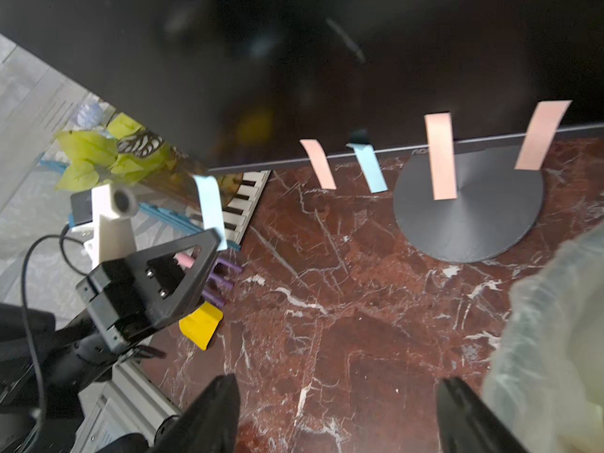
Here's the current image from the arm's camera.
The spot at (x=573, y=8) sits 14.9 centimeters from the camera.
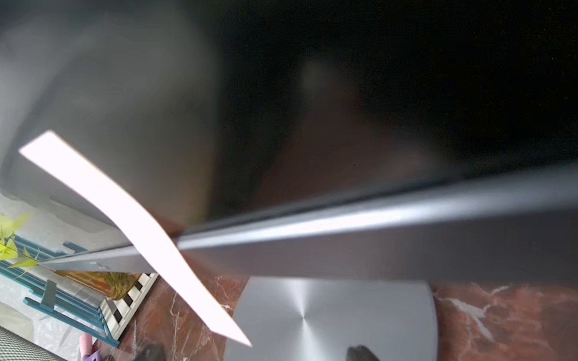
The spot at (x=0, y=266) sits 40.3 centimeters from the camera.
